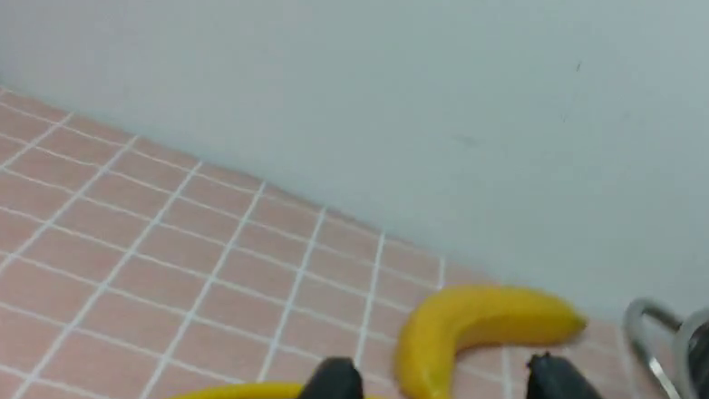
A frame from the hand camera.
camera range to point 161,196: 20 inches
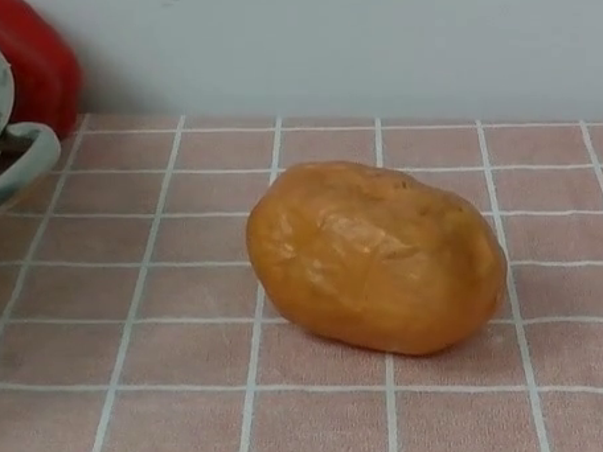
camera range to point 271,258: 17 inches
